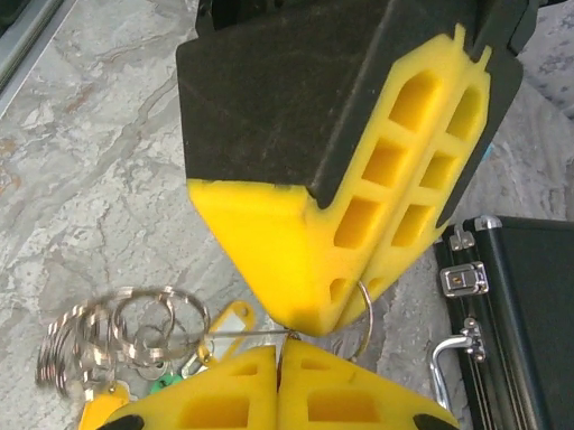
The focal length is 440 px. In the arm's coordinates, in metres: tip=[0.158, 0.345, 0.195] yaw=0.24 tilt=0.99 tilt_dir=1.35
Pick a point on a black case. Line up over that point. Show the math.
Black case: pixel (557, 325)
Where the gripper would land: (89, 382)
Gap right in the picture ~ 0.357 m
Gap up in the picture ~ 0.041 m
Picture right, in the arm's axes = (cos(yaw), sin(yaw)) = (cos(0.24), sin(0.24)) = (0.971, 0.238)
Picture up, in the arm's axes = (-sin(yaw), cos(yaw)) = (-0.238, 0.971)
Move = gap right * picture right + gap up * picture up = 0.357 * (0.971, 0.238) + 0.041 * (-0.238, 0.971) = (0.337, 0.125) m
Target = tip + move = (0.158, 0.345) + (0.337, 0.125) = (0.495, 0.470) m
Length of the move = sqrt(0.337**2 + 0.125**2) = 0.359 m
Already lined up (within 0.02 m)? 0.359 >= 0.02, so no
